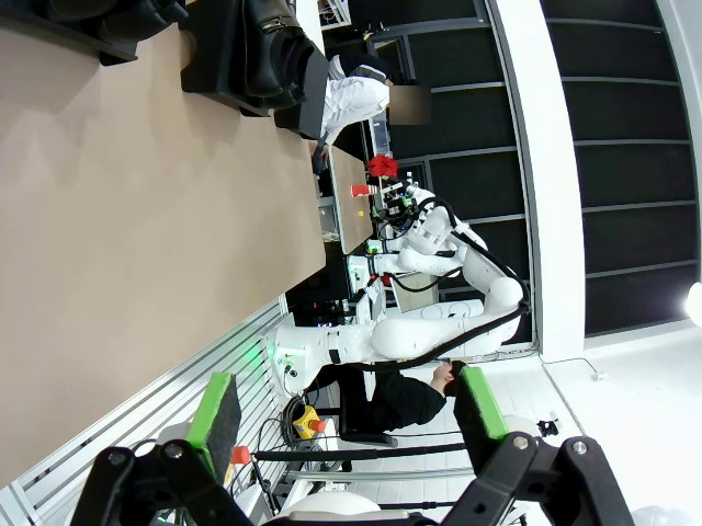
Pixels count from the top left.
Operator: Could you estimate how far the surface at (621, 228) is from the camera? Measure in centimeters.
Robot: about 361.9 cm
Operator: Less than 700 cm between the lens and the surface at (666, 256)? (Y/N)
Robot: Y
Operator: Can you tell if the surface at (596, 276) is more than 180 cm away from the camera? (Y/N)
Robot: Y
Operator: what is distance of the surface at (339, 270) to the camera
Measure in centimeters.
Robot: about 203.9 cm
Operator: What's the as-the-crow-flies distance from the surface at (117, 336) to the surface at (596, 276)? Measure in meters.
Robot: about 4.523 m
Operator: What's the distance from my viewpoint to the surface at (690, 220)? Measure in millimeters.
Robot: about 3374 mm
